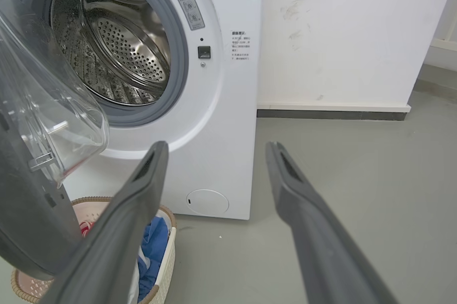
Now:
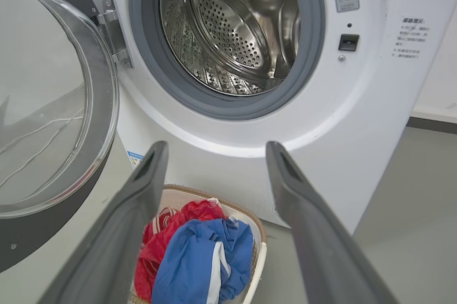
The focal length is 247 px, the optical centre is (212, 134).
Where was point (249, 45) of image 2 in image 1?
[151, 62]
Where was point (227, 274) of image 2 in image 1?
[146, 265]
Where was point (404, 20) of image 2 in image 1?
[233, 33]
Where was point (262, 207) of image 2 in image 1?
[171, 201]
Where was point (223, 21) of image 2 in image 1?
[124, 41]
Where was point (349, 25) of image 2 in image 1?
[201, 39]
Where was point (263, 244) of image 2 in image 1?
[172, 229]
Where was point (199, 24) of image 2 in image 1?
[101, 45]
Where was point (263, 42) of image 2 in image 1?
[162, 59]
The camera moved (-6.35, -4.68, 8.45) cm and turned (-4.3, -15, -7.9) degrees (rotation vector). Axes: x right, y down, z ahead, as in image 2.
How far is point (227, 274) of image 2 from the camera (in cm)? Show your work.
In image 1: (146, 265)
Lens distortion: small
With the camera's turn undone = (146, 265) rotated by (4.3, 15, 7.9) degrees = (198, 232)
Parallax in y = 232 - 274 = -42 px
Pixels from centre = 232 - 134 = 98 px
Depth = (focal length * move down - pixels from centre * move ahead) / parallax = (247 * (-4.68) - 98 * 8.45) / (-42) = (-1155.96 - 828.1) / (-42) = -1984.06 / (-42) = 47.2 cm
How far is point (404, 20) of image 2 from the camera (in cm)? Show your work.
In image 1: (233, 33)
Lens distortion: too large to triangulate
Depth by eye: about 27.5 cm
